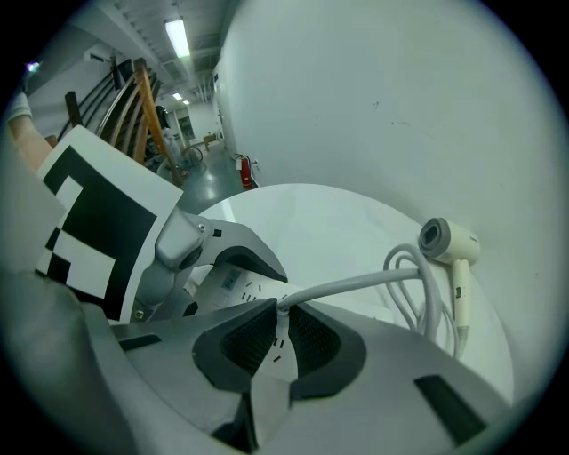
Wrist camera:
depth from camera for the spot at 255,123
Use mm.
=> 973 mm
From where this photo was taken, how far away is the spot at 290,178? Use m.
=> 0.794 m
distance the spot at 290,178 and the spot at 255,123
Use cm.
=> 69.2 cm
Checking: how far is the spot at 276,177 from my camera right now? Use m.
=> 1.004 m
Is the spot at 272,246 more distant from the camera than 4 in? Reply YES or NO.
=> YES
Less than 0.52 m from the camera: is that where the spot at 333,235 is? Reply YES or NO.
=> YES
